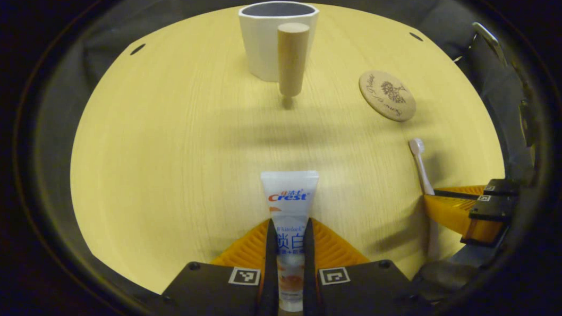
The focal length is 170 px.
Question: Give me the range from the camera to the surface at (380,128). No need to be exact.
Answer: 0.18 meters

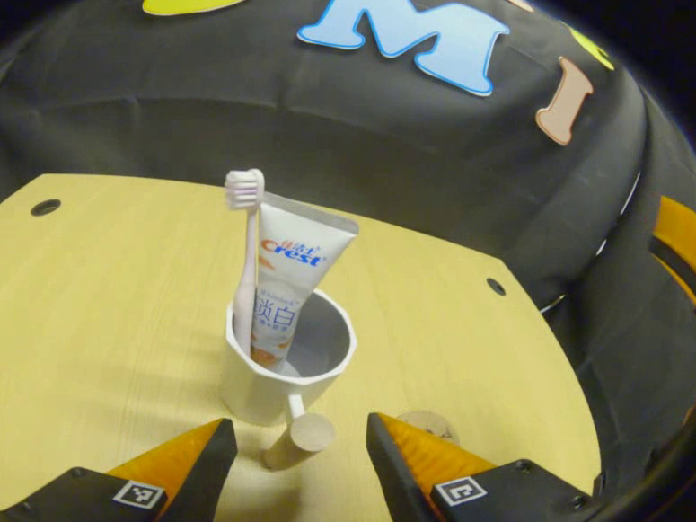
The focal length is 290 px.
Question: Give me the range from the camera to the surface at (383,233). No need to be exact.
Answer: 0.59 meters

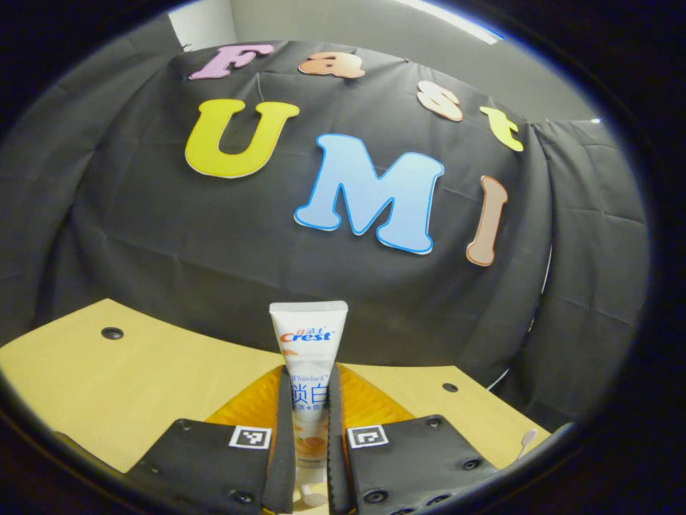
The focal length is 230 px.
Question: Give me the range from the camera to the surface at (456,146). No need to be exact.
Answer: 0.58 meters

